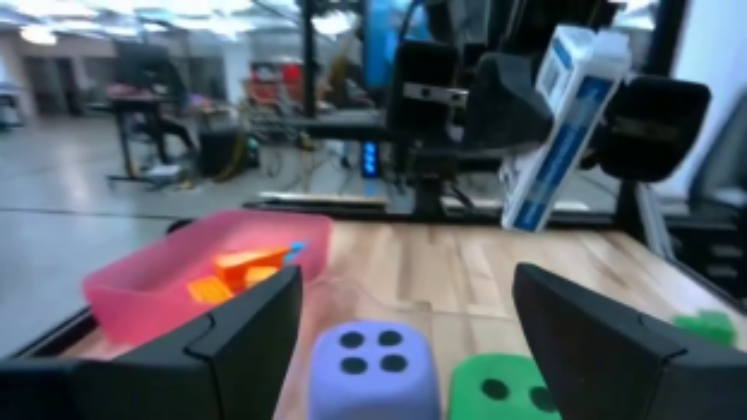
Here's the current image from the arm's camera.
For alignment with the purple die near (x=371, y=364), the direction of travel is left.
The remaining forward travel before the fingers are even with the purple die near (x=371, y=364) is 9.9 cm.
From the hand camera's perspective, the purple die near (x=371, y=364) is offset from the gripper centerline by 11.9 cm down.
